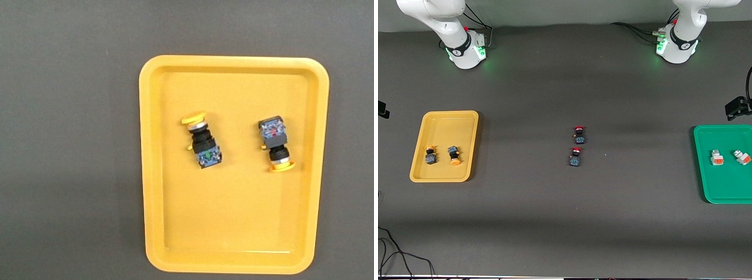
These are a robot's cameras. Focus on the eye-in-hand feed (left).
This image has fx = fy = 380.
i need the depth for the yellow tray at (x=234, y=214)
59.9 centimetres
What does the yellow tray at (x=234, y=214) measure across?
26.5 centimetres
